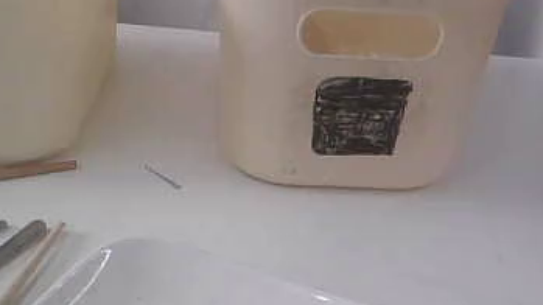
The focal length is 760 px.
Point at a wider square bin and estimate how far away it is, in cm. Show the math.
Position in the image: (364, 7)
Endpoints: (221, 43), (492, 43)
Apparent span = 492 - 221 = 271 px
Real span ≈ 16.2 cm
Distance = focal length * real span / apparent span = 760 * 16.2 / 271 = 45.4 cm
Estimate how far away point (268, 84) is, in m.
0.468
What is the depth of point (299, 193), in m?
0.510
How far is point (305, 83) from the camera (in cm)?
46.2
